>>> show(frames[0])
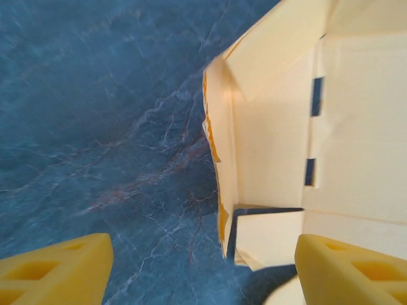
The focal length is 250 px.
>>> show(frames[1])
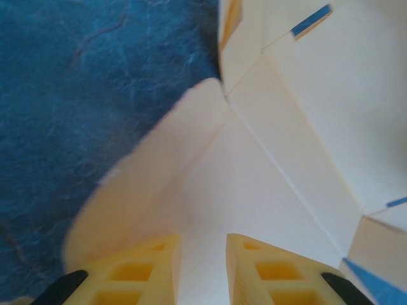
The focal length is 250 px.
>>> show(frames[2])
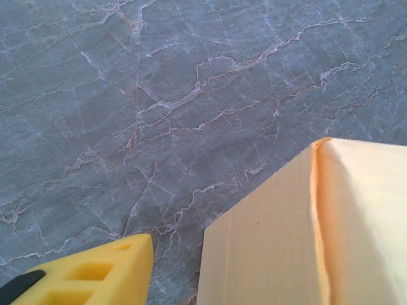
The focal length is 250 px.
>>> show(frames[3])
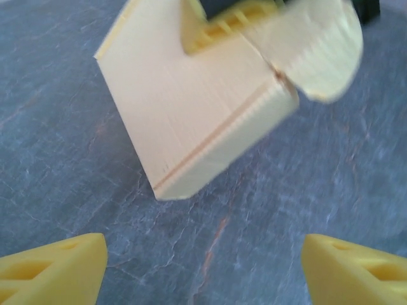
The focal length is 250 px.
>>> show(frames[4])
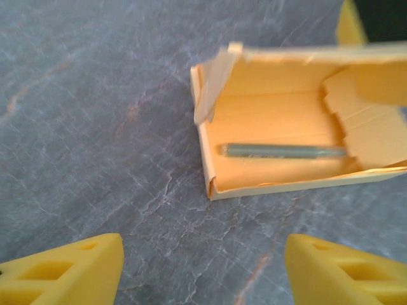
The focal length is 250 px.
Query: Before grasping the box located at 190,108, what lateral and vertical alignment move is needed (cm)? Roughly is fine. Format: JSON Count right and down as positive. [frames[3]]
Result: {"right_cm": -1, "down_cm": -3}
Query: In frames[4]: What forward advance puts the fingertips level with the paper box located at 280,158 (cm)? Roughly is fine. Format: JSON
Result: {"value_cm": 12}
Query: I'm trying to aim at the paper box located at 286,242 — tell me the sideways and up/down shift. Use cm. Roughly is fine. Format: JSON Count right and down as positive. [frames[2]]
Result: {"right_cm": 2, "down_cm": -2}
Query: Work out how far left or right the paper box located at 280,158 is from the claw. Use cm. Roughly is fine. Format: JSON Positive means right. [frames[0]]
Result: {"right_cm": 4}
